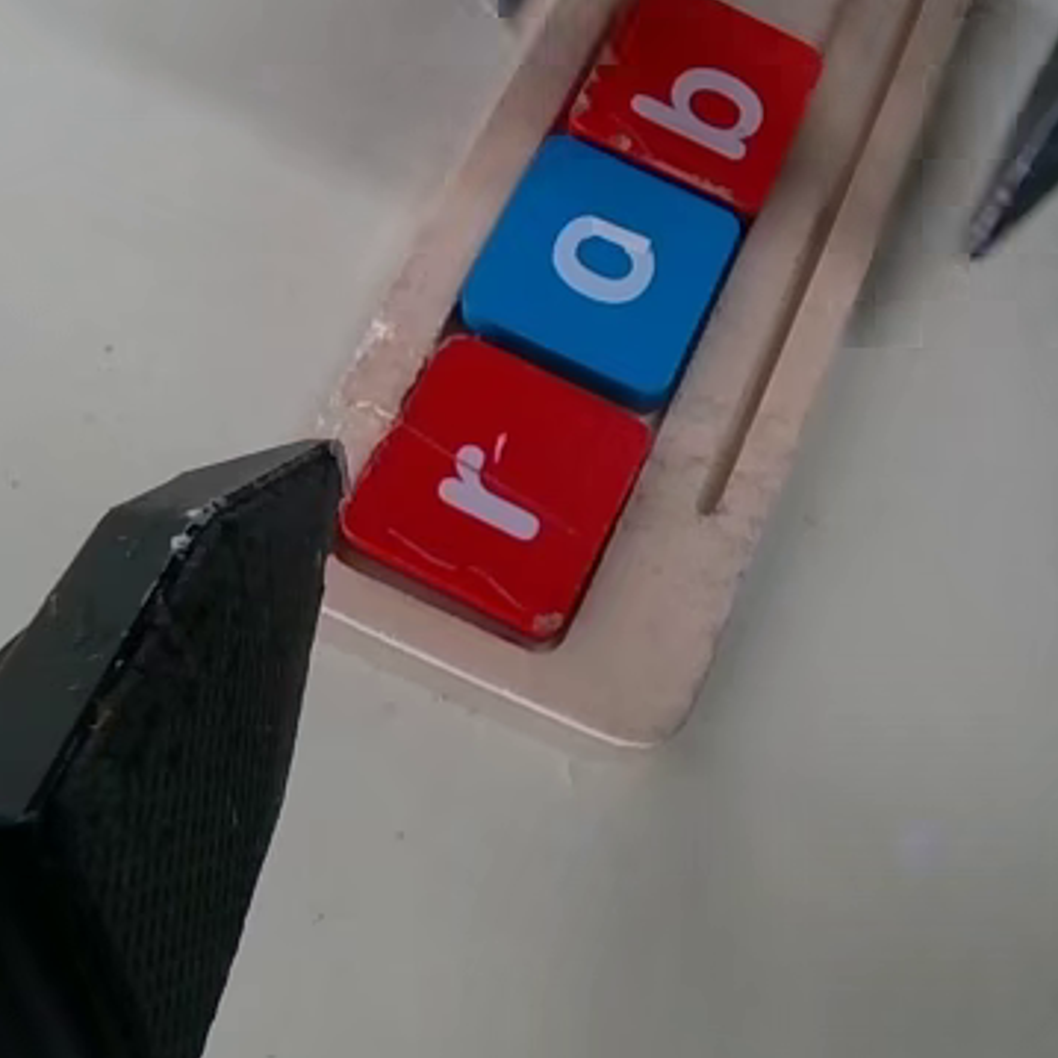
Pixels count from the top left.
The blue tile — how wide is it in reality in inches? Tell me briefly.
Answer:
1.2 inches wide.
